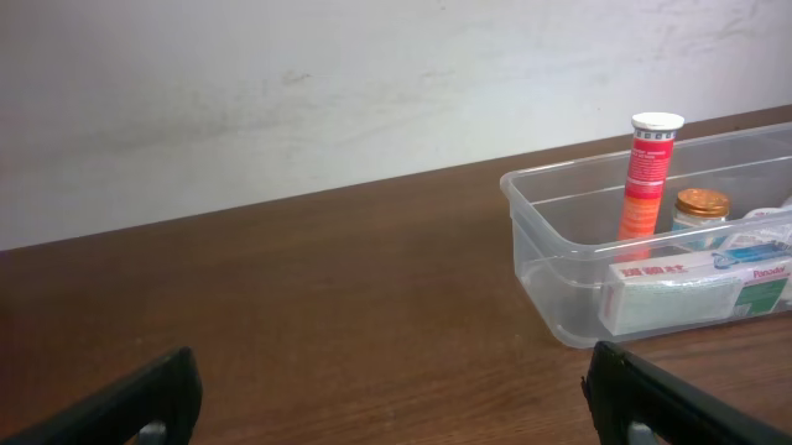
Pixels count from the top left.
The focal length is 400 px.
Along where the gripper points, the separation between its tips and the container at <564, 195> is 26.9 centimeters.
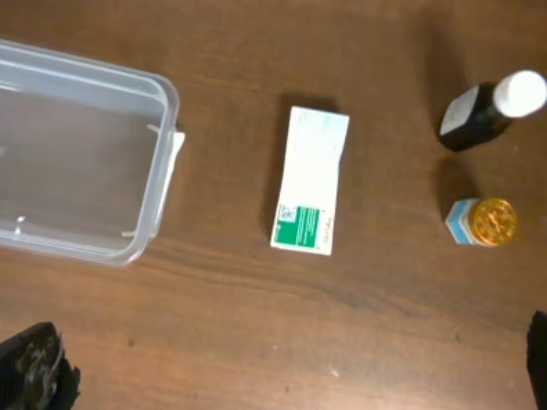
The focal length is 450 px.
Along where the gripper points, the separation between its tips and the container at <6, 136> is 30.1 centimeters.
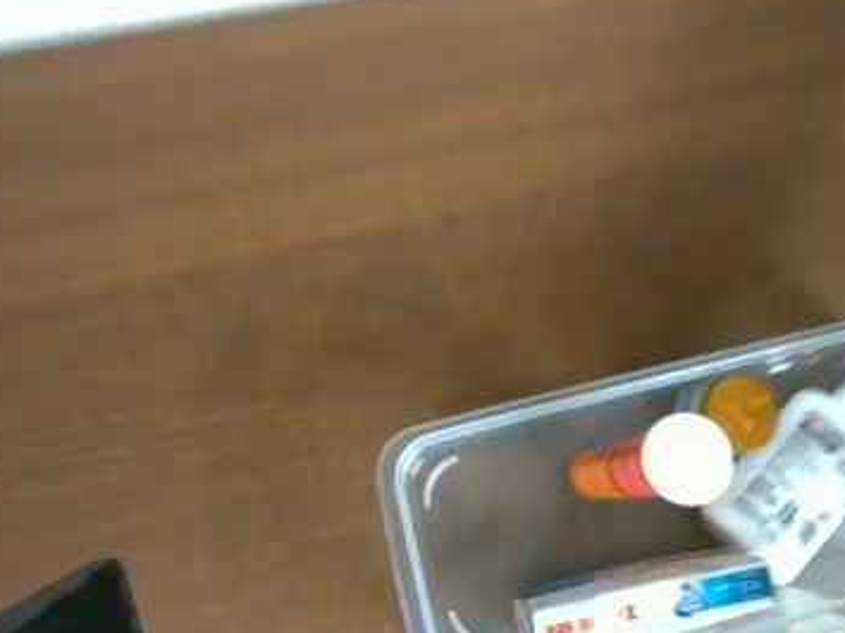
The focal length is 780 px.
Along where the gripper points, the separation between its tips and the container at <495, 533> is 25.7 centimeters.
